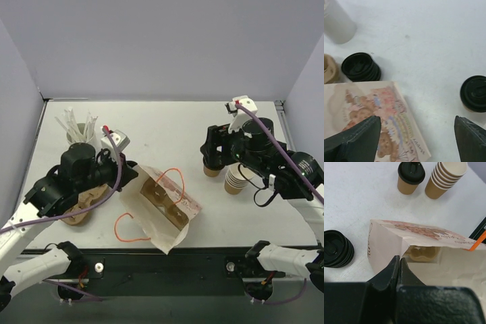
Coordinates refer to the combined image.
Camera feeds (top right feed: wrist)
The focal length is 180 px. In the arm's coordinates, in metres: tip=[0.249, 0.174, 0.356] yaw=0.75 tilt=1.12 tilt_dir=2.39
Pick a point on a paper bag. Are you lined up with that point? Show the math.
Paper bag: at (387, 129)
Where the gripper would land if lowered vertically: (433, 125)
Offset right in the image ≈ -0.088 m
Offset up in the image ≈ -0.012 m
Image right, in the arm's axes = (cos(yaw), sin(yaw)) = (cos(0.75), sin(0.75)) = (0.732, 0.682)
Image up, in the arm's axes = (-sin(yaw), cos(yaw)) = (-0.682, 0.732)
Move = offset right × image right + offset up × image up = -0.088 × (0.732, 0.682) + (-0.012) × (-0.682, 0.732) = (-0.056, -0.069) m
New position = tip + move = (0.249, 0.174) + (-0.056, -0.069) = (0.193, 0.105) m
Distance to move = √((-0.056)² + (-0.069)²) = 0.089 m
Lined up (within 0.02 m)? 0.089 ≥ 0.02, so no
